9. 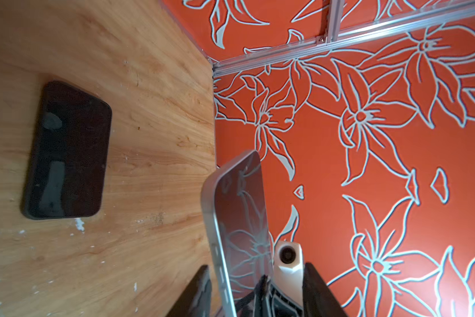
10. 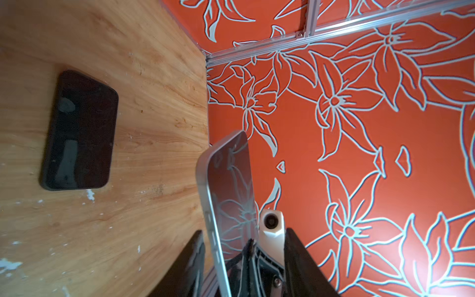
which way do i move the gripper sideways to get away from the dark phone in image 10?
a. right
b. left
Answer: a.
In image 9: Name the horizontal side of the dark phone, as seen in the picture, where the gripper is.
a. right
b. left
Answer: a.
